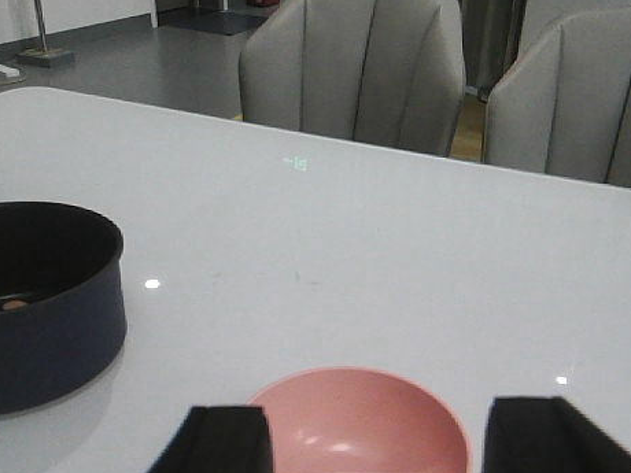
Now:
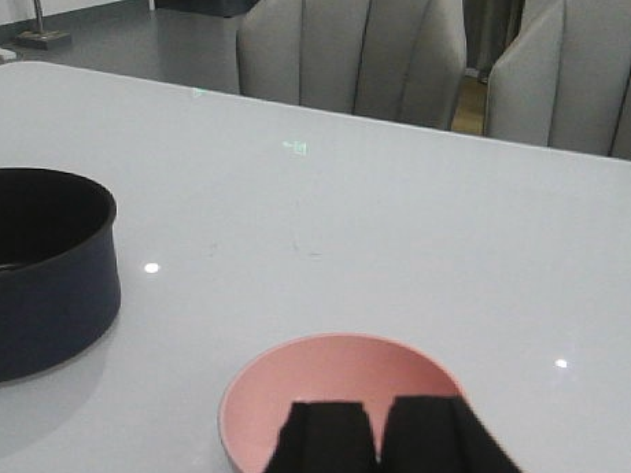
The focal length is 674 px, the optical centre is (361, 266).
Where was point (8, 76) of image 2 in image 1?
[12, 100]
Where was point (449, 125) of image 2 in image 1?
[448, 148]
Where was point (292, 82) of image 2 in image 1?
[294, 106]
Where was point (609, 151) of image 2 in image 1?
[606, 174]
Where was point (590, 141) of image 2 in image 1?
[588, 164]
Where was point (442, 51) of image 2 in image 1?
[441, 76]
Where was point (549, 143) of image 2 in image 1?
[547, 167]
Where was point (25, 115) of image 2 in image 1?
[31, 141]
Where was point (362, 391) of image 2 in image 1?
[362, 425]
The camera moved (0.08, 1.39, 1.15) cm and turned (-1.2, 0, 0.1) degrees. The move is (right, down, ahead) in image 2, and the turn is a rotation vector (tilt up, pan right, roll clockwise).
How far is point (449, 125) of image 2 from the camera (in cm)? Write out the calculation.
Match in image 1: (448, 148)
Lens distortion: small
Without the rotation = (448, 148) rotated by (1.2, 0, -0.1) degrees = (448, 133)
Disparity in y = 133 - 125 = 8 px, too small to triangulate
Estimated depth ~ 128.0 cm
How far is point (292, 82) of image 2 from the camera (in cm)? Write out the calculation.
Match in image 1: (294, 106)
Lens distortion: small
Without the rotation = (294, 106) rotated by (1.2, 0, -0.1) degrees = (293, 91)
Disparity in y = 91 - 82 = 9 px, too small to triangulate
Estimated depth ~ 139.8 cm
